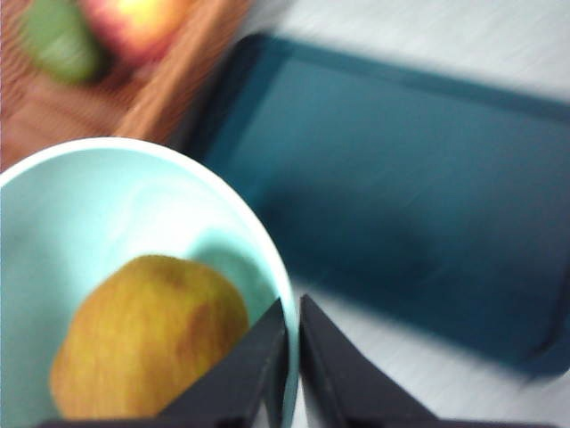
Given 5 centimeters, is the yellowish fruit @ x=150, y=337 nearer the camera than that? Return a boolean.
false
how far away is the surface at x=348, y=390 from the surface at x=151, y=208
Use centimetres. Number only.
11.2
For this image, determine the depth of the surface at x=11, y=246. Use centimetres. Number only.
14.2
